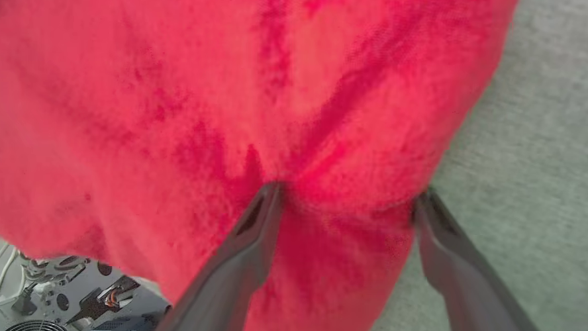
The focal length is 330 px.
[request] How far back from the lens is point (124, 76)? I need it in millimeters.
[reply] 136 mm.
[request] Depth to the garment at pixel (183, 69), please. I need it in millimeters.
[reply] 128 mm.
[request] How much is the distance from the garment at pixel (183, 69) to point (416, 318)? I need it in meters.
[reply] 0.125 m.
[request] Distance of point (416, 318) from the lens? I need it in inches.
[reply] 4.3 in.
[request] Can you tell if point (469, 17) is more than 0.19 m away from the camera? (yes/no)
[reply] No.
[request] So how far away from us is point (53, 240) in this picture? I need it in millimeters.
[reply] 174 mm.
